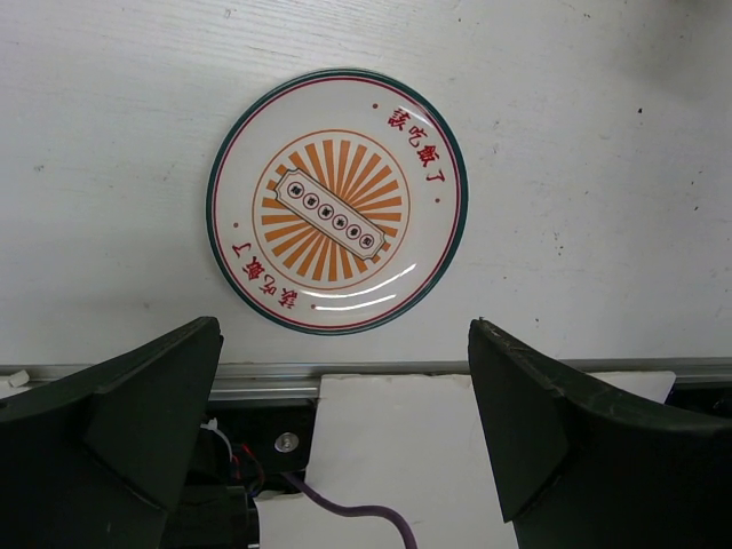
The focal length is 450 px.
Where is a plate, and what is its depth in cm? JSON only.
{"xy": [336, 205], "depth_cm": 30.9}
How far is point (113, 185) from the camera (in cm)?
27.6
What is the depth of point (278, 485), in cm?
39.9
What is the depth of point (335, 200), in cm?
30.8
